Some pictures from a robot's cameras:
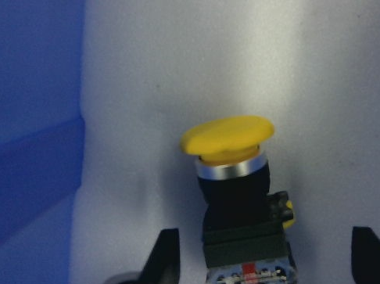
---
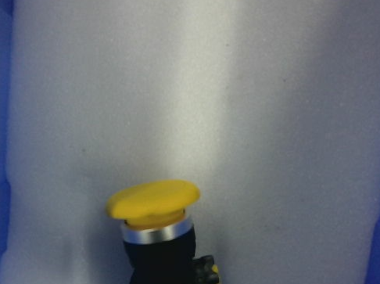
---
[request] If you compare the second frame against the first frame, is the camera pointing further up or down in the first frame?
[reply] down
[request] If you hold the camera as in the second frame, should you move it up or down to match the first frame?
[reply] down
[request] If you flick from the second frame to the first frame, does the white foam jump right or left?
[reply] right
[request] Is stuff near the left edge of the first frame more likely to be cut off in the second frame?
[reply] yes
